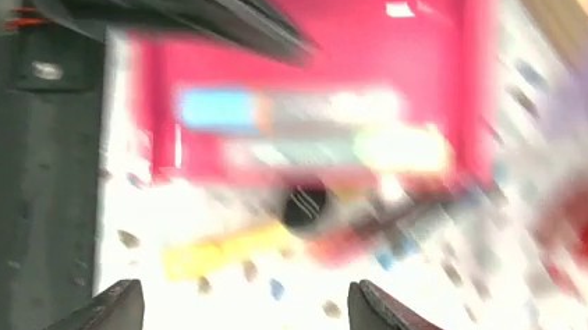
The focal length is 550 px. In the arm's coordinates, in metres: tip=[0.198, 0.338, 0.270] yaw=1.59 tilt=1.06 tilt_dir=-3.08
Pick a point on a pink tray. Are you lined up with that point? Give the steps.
Pink tray: pixel (399, 16)
Going straight down, the gripper lands at: (275, 313)
Error right in the picture ≈ 0.074 m
Error up in the picture ≈ 0.155 m
Picture right, in the arm's axes = (cos(yaw), sin(yaw)) = (cos(1.59), sin(1.59)) = (-0.019, 1.000)
Picture up, in the arm's axes = (-sin(yaw), cos(yaw)) = (-1.000, -0.019)
Move = error right × picture right + error up × picture up = 0.074 × (-0.019, 1.000) + 0.155 × (-1.000, -0.019) = (-0.156, 0.071) m
Goal = tip + move = (0.198, 0.338) + (-0.156, 0.071) = (0.042, 0.409) m
Length of the move = √((-0.156)² + 0.071²) = 0.171 m
Lined up (within 0.02 m)? 0.171 ≥ 0.02, so no
